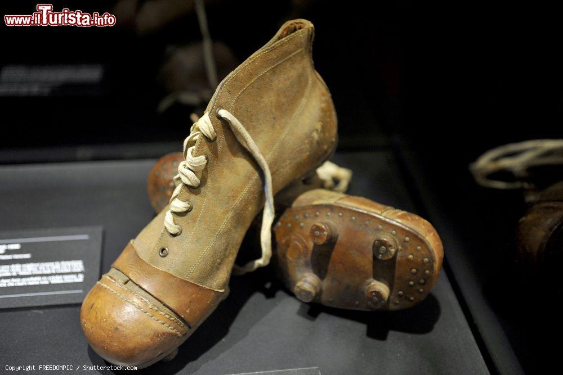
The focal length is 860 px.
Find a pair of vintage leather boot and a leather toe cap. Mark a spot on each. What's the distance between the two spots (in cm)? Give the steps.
Pair of vintage leather boot: pixel (227, 202), depth ≈ 73.0 cm
Leather toe cap: pixel (128, 325), depth ≈ 68.5 cm
Offset across the image ≈ 12.3 cm
Depth offset = 73.0 - 68.5 = 4.5 cm
Total distance = √(offset across the image² + depth offset²) = √(12.3² + 4.5²) = 13.1 cm
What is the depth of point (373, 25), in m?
0.978
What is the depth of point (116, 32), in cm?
87.7
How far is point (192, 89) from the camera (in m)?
0.951
